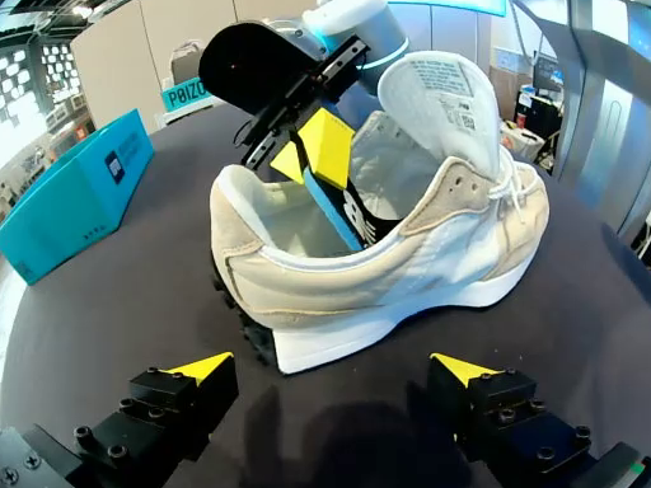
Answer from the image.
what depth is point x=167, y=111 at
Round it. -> Approximately 52 in
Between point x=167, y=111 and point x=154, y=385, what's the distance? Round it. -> Approximately 71 in
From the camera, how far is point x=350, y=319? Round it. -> Approximately 6 in
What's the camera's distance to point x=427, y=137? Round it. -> Approximately 6 in
